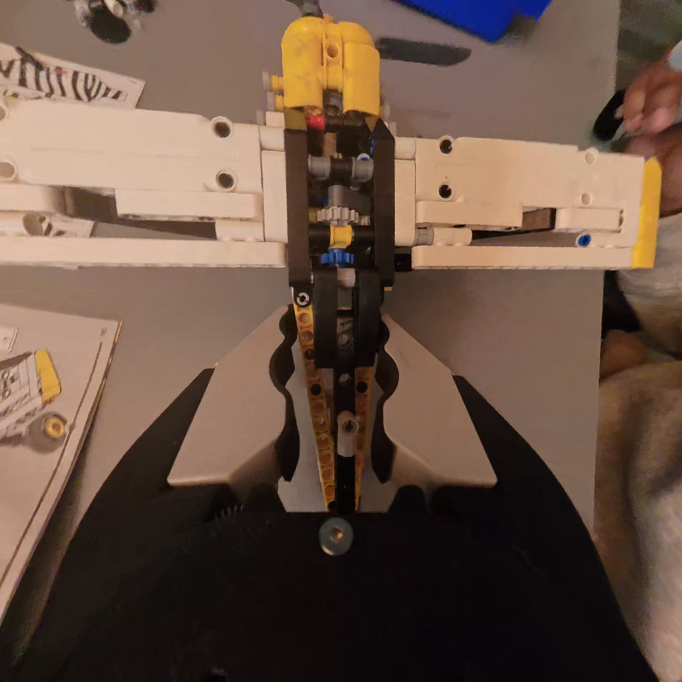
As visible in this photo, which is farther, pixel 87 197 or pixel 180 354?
pixel 180 354

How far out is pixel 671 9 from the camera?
4.871ft

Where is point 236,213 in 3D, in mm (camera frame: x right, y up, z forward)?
(-36, 44, 99)

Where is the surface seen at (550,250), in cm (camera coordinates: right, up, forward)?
(9.2, 4.0, 12.5)

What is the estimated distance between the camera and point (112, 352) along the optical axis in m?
0.169

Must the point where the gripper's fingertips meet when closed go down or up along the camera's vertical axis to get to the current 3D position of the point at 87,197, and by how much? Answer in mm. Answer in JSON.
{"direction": "up", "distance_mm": 34}

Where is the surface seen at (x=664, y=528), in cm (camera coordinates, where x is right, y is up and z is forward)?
(20.6, -11.9, 18.2)

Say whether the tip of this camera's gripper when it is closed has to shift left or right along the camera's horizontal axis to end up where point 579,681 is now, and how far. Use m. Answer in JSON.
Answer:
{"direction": "right", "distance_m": 0.030}

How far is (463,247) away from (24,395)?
23.5cm

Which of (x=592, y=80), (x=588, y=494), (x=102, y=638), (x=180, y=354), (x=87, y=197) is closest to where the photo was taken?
(x=102, y=638)

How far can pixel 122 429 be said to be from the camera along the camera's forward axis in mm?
163

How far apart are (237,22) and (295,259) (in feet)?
0.843

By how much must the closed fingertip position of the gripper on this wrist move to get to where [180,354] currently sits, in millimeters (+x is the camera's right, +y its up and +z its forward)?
(-98, -23, 22)

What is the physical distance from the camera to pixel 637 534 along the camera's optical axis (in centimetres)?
19.2

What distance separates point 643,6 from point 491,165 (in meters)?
2.577

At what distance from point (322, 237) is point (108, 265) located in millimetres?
73

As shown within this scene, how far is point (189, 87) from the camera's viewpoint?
20.7 centimetres

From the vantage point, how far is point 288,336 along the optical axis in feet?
0.375

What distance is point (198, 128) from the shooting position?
9.4 centimetres

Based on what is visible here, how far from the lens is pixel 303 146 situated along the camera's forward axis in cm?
10.2

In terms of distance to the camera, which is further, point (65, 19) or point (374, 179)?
point (65, 19)

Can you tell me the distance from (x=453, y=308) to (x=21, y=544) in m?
0.271

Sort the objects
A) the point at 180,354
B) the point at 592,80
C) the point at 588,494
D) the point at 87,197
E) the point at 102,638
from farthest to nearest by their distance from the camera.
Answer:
1. the point at 592,80
2. the point at 588,494
3. the point at 180,354
4. the point at 87,197
5. the point at 102,638

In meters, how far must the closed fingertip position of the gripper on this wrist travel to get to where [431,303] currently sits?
0.087

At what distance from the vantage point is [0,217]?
89mm

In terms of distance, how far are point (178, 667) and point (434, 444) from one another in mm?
58

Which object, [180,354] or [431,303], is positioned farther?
[431,303]
